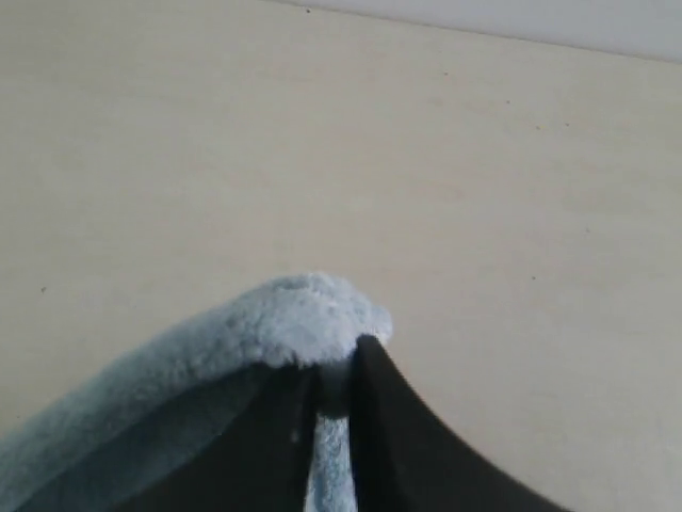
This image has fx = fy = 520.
### Looking at this photo, is the point at (562,30) or the point at (435,194) farther from where the picture was taken?
the point at (562,30)

### Looking at this photo, is the point at (607,415) or the point at (345,341) farther from where the picture was taken?
the point at (607,415)

### The point at (676,268) vs the point at (360,290): is the first one farther from the camera? (Y/N)
Y

